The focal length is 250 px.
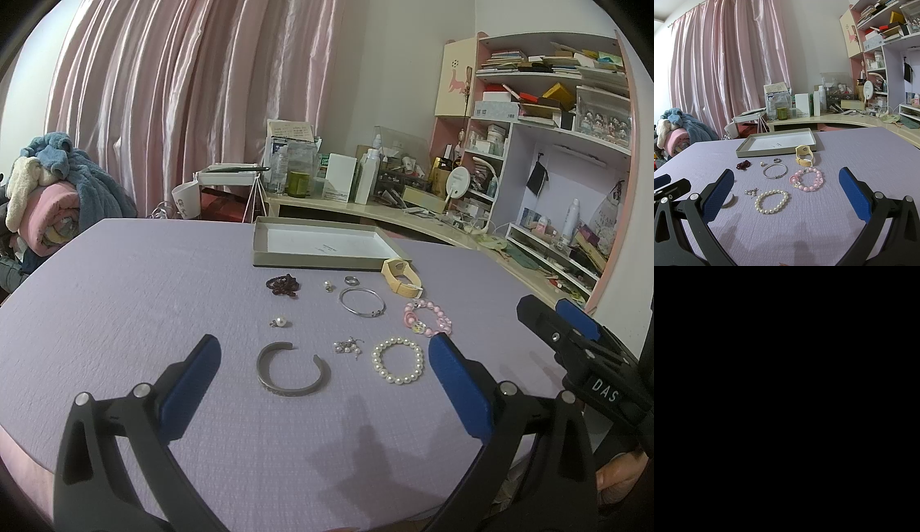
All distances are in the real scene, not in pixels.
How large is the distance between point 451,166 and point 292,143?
847mm

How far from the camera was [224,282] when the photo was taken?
34.7 cm

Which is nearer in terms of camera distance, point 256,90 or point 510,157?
point 510,157

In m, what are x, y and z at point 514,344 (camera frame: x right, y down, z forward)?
(0.314, 0.127, 0.317)

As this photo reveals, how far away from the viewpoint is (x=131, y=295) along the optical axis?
27.1 centimetres

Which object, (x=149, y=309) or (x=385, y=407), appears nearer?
(x=385, y=407)

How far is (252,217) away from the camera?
0.83 m

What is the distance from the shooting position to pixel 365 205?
1.02 m

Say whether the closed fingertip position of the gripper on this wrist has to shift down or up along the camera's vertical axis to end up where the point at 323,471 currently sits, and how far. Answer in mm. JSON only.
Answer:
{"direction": "down", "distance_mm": 120}

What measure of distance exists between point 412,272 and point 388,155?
926 millimetres

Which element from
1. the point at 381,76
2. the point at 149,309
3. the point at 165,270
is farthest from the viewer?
the point at 381,76

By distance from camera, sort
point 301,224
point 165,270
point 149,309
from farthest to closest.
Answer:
point 301,224 → point 165,270 → point 149,309

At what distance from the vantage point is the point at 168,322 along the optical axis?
0.25 meters

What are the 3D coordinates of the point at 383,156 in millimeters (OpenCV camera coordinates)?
(282, -545, 1127)

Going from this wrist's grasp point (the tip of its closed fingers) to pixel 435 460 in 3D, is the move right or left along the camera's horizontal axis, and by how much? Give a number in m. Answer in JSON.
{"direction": "right", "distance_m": 0.096}

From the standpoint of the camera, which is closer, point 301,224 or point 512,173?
point 301,224

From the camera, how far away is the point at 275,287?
1.152ft

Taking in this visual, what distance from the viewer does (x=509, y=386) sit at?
0.06m

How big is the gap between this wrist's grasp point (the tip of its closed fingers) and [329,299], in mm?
226

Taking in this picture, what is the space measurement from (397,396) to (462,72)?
1.51 meters

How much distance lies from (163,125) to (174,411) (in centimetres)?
125.8

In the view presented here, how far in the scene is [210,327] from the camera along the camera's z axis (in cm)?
26.2

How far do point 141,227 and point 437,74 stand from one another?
64.95 inches

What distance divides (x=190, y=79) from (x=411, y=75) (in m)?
1.16

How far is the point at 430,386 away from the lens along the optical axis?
0.23 meters

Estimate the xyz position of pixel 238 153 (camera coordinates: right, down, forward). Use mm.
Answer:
(-406, -528, 1026)

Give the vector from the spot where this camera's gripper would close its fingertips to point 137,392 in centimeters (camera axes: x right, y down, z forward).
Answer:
(-6.2, 0.6, -7.3)
